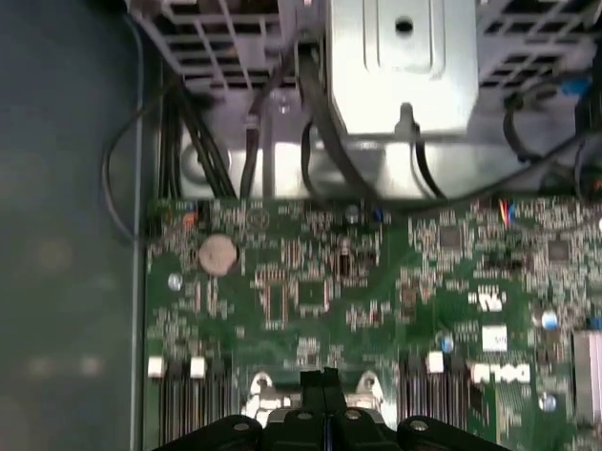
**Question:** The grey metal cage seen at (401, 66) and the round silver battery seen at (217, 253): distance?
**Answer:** 4.9 inches

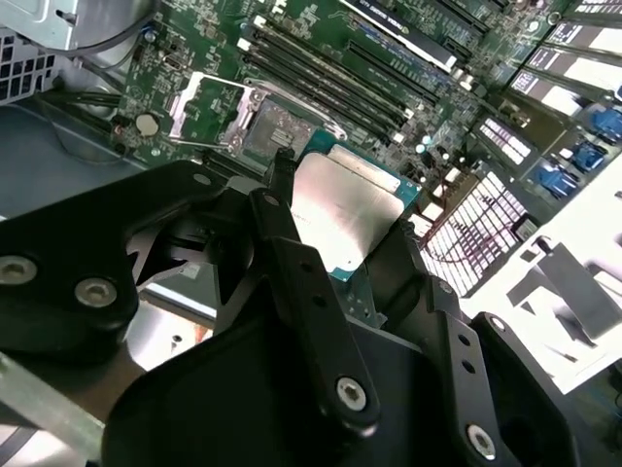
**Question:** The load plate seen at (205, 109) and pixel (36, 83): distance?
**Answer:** 5.6 inches

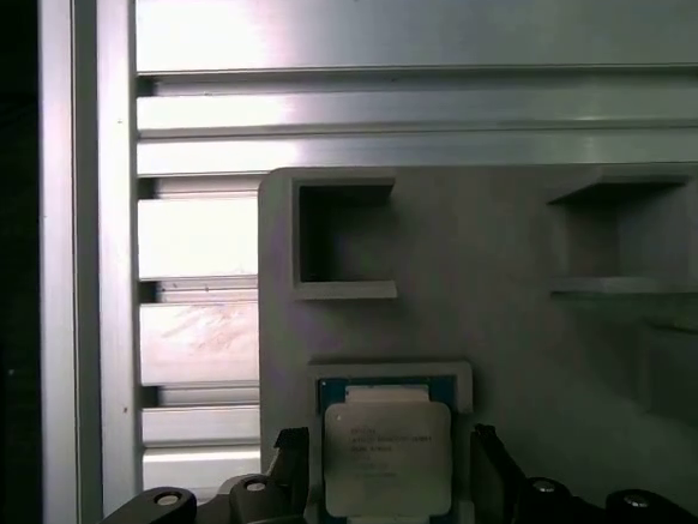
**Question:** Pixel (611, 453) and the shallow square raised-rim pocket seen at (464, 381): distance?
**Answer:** 2.6 inches

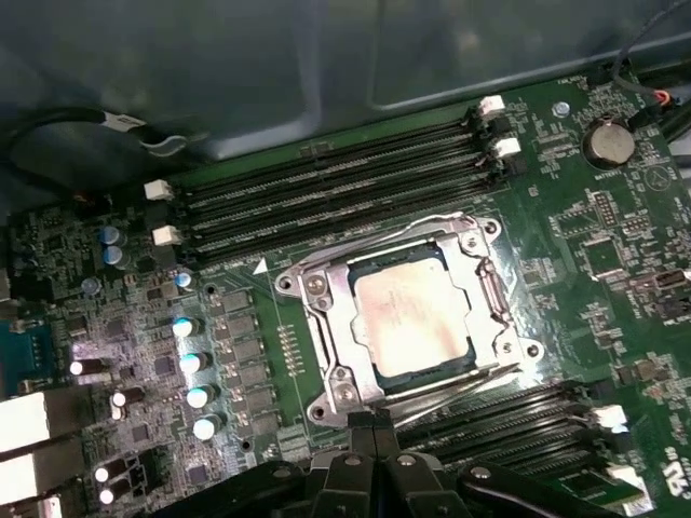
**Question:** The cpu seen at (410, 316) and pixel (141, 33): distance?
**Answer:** 5.3 inches

